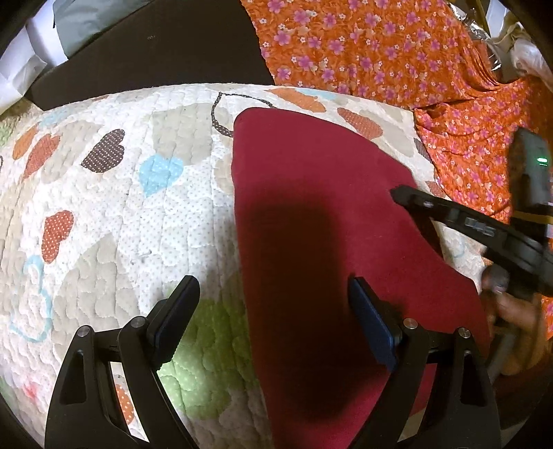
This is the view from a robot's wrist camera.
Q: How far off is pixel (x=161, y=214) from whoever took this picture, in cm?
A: Looks like 16.9 cm.
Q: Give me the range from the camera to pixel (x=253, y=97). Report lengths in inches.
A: 11.5 in.
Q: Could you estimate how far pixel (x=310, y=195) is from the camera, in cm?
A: Approximately 13.6 cm.
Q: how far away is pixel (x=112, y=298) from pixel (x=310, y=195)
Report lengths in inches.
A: Just about 6.7 in.
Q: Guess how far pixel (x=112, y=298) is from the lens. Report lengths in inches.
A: The depth is 4.9 in.
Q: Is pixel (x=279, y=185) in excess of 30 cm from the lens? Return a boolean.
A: false
